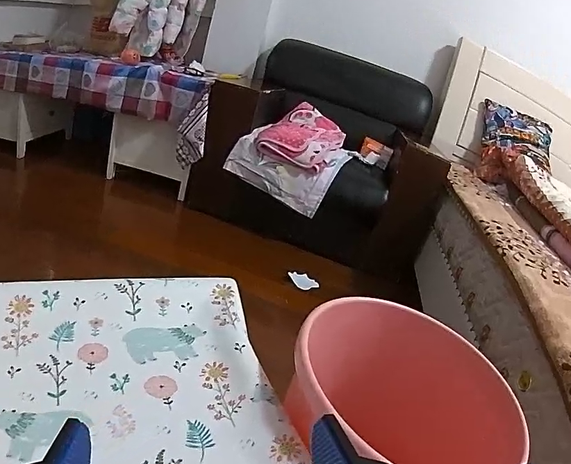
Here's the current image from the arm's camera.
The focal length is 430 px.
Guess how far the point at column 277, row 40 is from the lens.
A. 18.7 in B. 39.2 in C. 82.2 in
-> C. 82.2 in
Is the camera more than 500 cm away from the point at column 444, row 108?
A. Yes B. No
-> B. No
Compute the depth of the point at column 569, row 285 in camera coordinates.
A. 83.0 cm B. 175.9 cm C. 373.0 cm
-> A. 83.0 cm
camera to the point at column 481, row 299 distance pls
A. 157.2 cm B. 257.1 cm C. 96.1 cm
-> C. 96.1 cm
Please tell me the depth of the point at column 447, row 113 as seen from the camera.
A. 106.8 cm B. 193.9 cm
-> B. 193.9 cm
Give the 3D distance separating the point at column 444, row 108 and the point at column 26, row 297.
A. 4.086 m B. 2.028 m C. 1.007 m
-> B. 2.028 m
